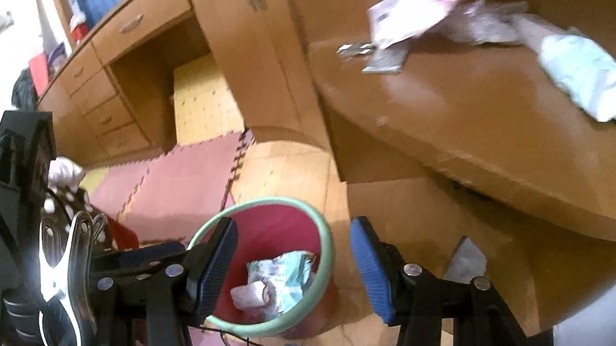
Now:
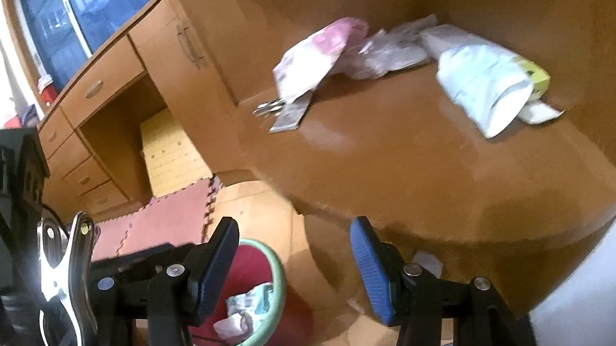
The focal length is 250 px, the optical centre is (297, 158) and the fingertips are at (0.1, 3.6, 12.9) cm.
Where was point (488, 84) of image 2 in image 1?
[597, 73]
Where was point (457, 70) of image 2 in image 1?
[564, 55]
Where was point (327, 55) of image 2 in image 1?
[441, 3]
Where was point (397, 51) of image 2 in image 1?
[496, 24]
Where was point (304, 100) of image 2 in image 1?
[400, 47]
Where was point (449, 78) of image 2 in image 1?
[554, 61]
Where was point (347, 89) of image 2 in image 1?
[442, 49]
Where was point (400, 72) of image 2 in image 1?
[496, 46]
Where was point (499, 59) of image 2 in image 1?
[602, 55]
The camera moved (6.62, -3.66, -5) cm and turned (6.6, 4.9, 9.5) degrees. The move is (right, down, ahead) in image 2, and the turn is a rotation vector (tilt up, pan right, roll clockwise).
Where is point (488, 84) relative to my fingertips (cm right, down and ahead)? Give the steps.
Same point in image 1: (597, 73)
Lens distortion: too large to triangulate
Depth ≈ 14.8 cm
Right of the camera ≈ 15.1 cm
Down from the camera ≈ -5.8 cm
From the fingertips = (right, down, depth) − fingertips = (15.1, -5.8, 14.8) − (0.1, 3.6, 12.9) = (15.0, -9.4, 1.9) cm
Is that point where the fingertips would close? no
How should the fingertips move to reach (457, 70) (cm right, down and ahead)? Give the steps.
Same point in image 1: (564, 55)
Lens distortion: too large to triangulate
Depth ≈ 19.0 cm
Right of the camera ≈ 15.2 cm
Down from the camera ≈ -8.3 cm
From the fingertips = (right, down, depth) − fingertips = (15.2, -8.3, 19.0) − (0.1, 3.6, 12.9) = (15.1, -11.9, 6.1) cm
Is that point where the fingertips would close? no
